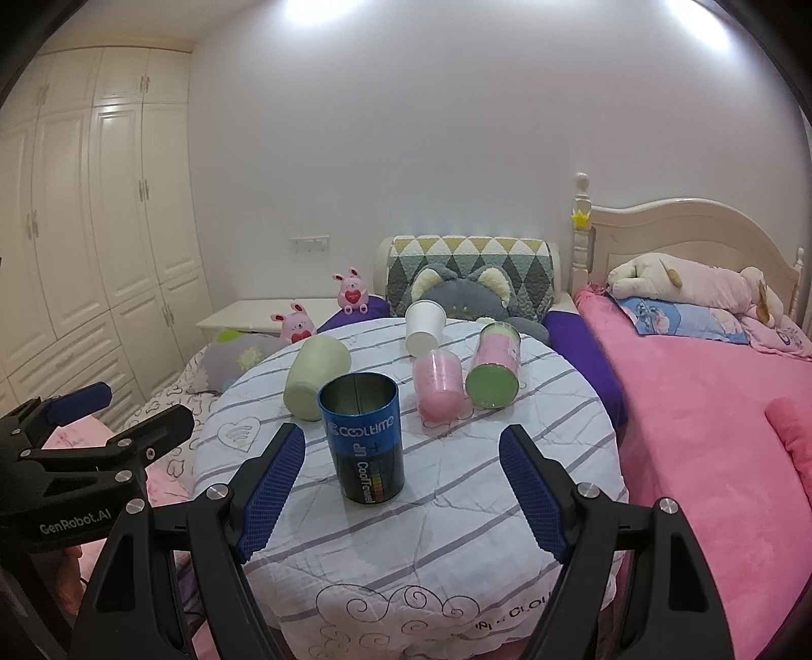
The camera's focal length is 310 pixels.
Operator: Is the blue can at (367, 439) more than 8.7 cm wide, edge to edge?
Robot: Nope
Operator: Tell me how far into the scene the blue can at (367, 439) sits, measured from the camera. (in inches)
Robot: 8.9
